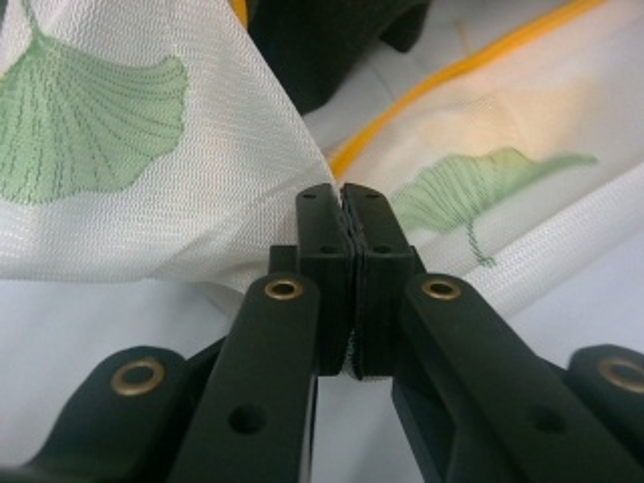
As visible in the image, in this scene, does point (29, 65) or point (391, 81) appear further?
point (391, 81)

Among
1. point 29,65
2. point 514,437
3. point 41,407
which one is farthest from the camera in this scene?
point 41,407

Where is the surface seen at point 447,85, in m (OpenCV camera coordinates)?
(0.040, -0.050, 0.141)

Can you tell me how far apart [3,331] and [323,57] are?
118 mm

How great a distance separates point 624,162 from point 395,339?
3.71 inches

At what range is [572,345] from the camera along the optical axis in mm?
105

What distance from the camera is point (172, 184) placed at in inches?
3.40

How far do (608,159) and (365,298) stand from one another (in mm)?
93

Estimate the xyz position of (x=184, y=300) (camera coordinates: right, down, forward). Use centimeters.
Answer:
(-3.3, 1.4, 10.3)

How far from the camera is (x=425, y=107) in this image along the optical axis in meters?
0.138

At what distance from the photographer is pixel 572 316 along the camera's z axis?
10.8 centimetres

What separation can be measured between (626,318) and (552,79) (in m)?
0.077

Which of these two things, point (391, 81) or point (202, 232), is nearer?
point (202, 232)

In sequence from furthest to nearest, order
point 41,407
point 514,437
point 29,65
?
point 41,407, point 29,65, point 514,437

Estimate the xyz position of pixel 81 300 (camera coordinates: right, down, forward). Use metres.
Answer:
(-0.065, 0.016, 0.114)

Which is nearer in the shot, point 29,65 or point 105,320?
point 29,65

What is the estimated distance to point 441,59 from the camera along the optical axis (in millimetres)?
144

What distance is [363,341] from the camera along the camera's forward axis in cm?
8.2

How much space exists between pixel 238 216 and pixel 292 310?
3.5 cm

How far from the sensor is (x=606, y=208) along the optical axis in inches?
4.44

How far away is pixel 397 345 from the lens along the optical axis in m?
0.080

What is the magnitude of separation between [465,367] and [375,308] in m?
0.026

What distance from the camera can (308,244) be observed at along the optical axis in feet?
0.265
